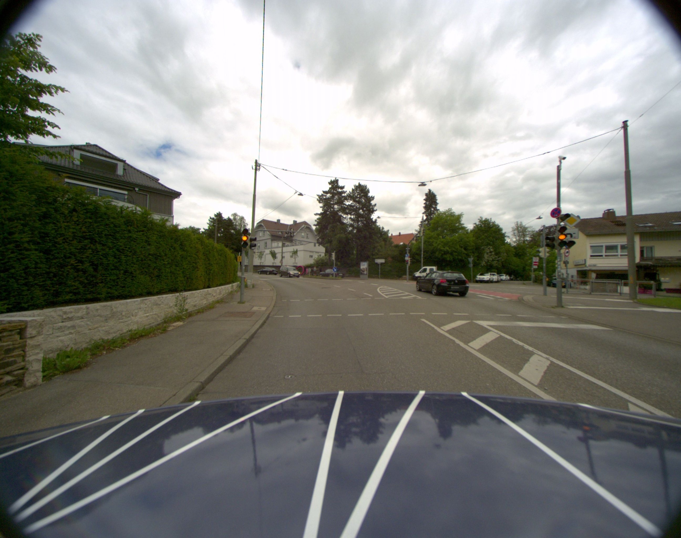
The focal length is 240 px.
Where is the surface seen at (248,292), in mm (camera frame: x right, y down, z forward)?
(-5835, 1320, 15010)

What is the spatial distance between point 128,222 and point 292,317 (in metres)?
5.19

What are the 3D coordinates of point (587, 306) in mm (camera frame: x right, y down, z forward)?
(11206, 1566, 10899)

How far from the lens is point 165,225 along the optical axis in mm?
7355

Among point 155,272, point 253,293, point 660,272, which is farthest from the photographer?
point 660,272

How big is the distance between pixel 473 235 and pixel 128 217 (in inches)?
1550

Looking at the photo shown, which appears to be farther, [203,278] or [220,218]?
[220,218]

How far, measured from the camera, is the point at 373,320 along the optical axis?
779 cm

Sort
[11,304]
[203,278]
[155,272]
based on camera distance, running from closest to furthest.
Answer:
1. [11,304]
2. [155,272]
3. [203,278]

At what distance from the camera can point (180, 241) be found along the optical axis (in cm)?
836

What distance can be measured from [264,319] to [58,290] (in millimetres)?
4626

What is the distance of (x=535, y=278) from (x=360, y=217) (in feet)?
108

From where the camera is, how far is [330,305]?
36.0ft

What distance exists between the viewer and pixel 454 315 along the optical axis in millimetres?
8531

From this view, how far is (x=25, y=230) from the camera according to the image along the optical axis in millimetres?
3709

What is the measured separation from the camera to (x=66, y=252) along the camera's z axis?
4276 millimetres

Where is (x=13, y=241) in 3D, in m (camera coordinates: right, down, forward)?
(-4.80, -0.44, 3.50)

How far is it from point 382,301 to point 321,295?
4.39 m

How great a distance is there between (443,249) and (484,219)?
16.9 m

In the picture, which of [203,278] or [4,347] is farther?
[203,278]

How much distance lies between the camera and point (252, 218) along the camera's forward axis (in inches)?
735

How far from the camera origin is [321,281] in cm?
2658

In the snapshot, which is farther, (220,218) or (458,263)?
(220,218)
